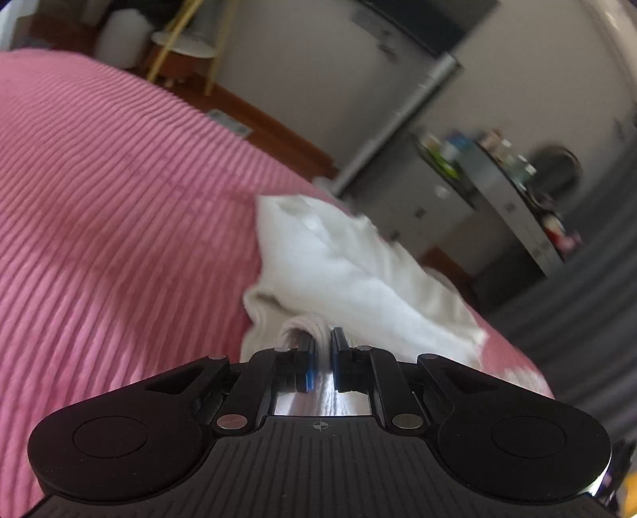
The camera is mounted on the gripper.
white garment pixel:
(350, 259)
pixel (282, 197) depth (m):
0.40
range to pixel (408, 54) (m):
1.28
viewer distance to the pink ribbed bedcover located at (120, 199) (m):
0.25
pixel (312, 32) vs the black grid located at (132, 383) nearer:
no black grid in view
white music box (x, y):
not in view
